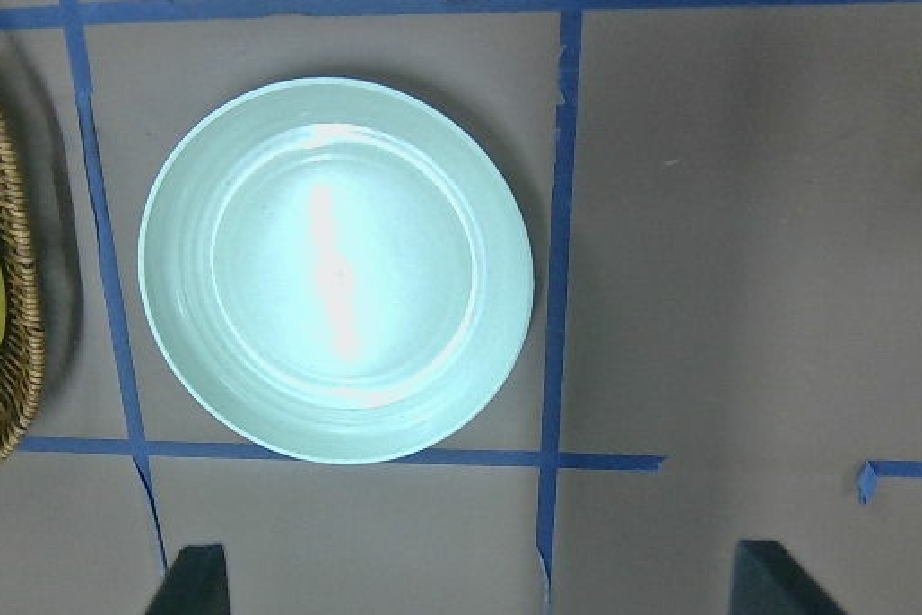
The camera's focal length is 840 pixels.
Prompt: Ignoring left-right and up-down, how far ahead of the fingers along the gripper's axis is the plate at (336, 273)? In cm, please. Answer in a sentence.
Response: The approach-axis offset between the TCP and the plate at (336, 273) is 28 cm.

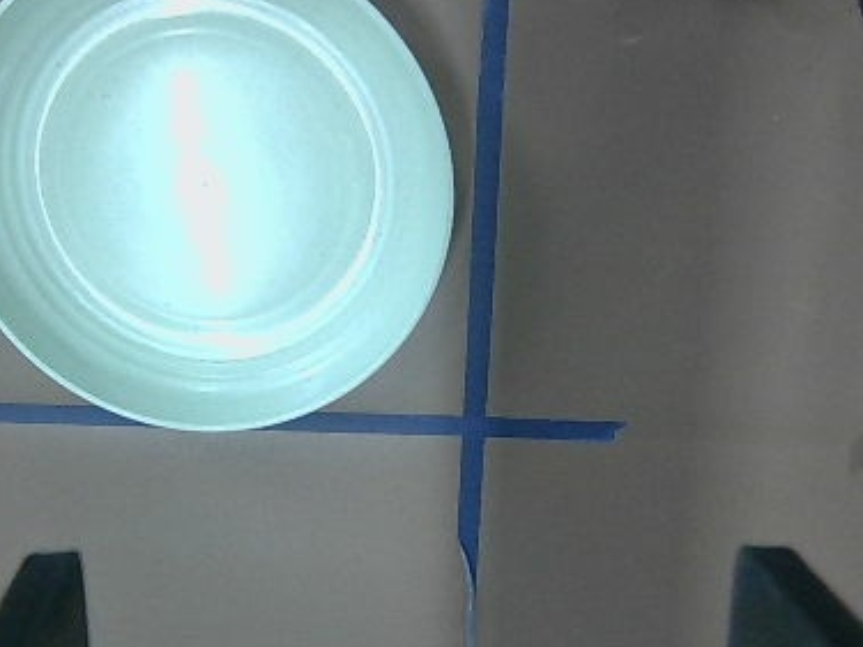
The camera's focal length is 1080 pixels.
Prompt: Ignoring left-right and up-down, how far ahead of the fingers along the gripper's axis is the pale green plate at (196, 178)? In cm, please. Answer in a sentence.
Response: The approach-axis offset between the TCP and the pale green plate at (196, 178) is 28 cm.

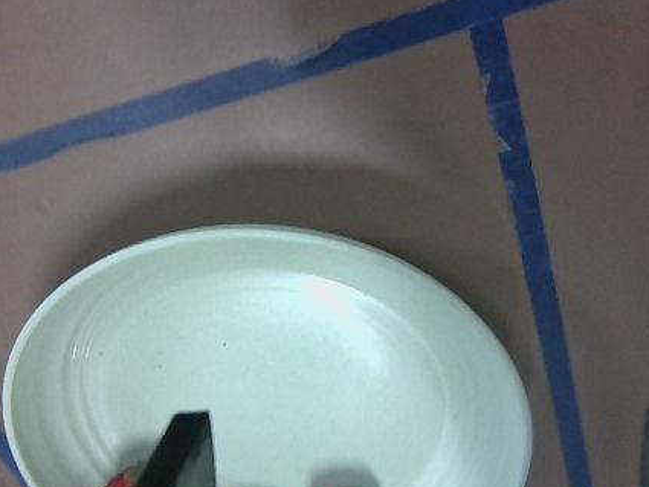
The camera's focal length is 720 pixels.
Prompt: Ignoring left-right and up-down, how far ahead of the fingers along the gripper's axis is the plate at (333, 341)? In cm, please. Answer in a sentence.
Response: The approach-axis offset between the TCP and the plate at (333, 341) is 10 cm.

